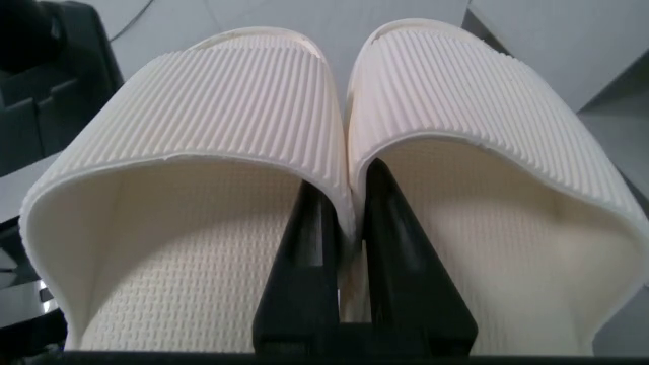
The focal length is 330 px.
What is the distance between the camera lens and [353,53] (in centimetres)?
70.3

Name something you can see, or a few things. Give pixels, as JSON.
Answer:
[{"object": "white slippers", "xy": [224, 101]}]

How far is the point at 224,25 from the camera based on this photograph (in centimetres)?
81.3
